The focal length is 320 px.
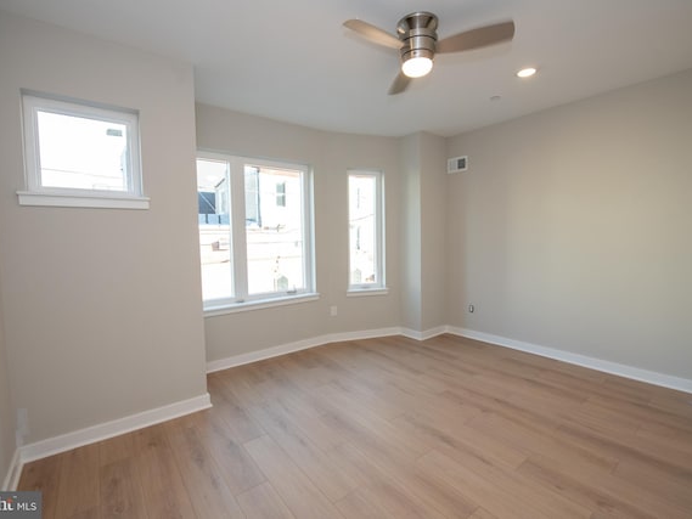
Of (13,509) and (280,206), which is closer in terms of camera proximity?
(13,509)

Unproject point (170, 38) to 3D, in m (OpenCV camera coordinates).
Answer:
(-1.16, -1.47, 2.11)

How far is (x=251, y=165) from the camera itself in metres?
3.58

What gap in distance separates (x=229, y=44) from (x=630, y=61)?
3032mm

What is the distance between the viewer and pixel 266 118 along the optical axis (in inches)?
139

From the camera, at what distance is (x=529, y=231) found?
12.0 ft

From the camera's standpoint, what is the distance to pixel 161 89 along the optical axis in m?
2.32

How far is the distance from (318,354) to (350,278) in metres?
1.12

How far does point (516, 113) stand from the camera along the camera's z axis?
3535 mm

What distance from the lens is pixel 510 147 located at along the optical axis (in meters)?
3.76

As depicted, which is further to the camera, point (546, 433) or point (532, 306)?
point (532, 306)

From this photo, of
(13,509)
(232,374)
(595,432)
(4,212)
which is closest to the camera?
(13,509)

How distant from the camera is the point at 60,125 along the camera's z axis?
6.92 feet

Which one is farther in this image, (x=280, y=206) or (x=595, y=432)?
(x=280, y=206)

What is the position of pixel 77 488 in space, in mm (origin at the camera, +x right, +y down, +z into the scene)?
(-1475, 1256, 1743)

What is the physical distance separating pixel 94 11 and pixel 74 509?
8.93 feet

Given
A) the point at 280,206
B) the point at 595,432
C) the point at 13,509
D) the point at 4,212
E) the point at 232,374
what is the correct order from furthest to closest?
the point at 280,206 > the point at 232,374 > the point at 595,432 > the point at 4,212 > the point at 13,509

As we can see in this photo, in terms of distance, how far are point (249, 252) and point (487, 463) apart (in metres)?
2.92

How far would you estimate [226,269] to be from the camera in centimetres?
349

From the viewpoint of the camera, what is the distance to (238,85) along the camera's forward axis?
2756 millimetres

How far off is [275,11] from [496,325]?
12.8ft

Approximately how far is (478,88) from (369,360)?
2.92 metres

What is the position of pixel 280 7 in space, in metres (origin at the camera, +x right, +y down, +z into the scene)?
(-0.38, -1.46, 1.84)
